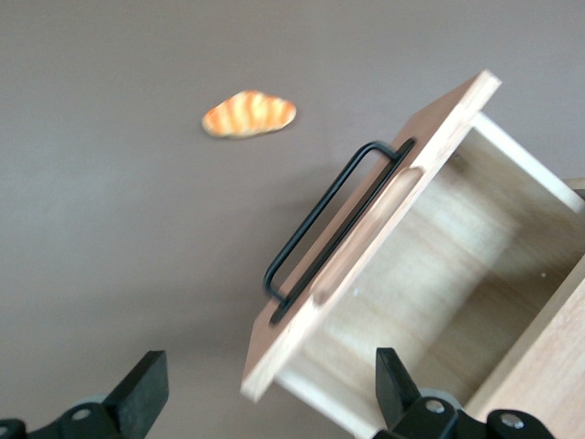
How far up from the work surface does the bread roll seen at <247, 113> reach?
Its top is 0.7 inches up.
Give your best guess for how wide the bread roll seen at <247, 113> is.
Just about 2.5 inches.
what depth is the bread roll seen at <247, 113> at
The camera is 20.3 inches from the bread roll seen at <247, 113>.
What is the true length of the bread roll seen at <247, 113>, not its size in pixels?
About 5.3 inches.
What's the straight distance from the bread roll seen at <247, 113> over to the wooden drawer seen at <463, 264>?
Straight line: 13.9 inches.
